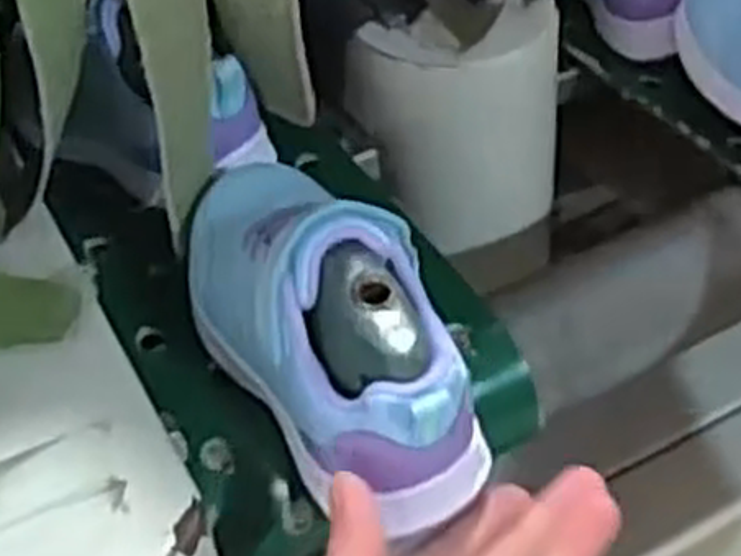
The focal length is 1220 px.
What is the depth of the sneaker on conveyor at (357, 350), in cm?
44.0
